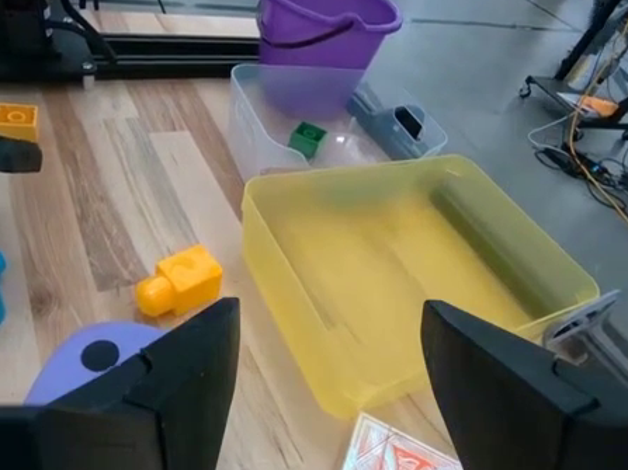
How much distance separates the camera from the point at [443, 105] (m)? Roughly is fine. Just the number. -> 2.79
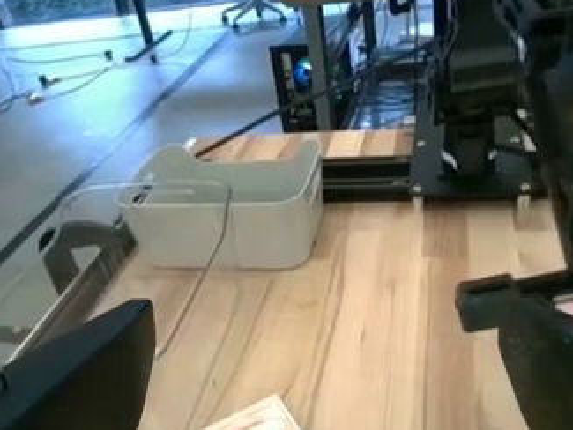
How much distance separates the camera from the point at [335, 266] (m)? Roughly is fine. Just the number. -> 0.55
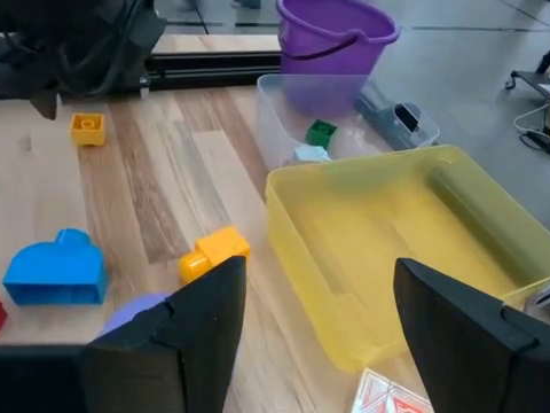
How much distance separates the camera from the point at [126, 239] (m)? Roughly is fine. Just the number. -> 0.35
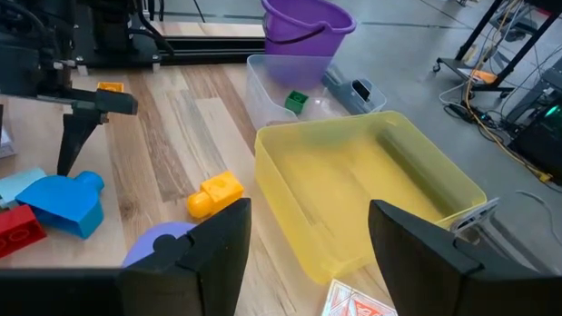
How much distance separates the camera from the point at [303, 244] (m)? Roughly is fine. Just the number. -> 0.30
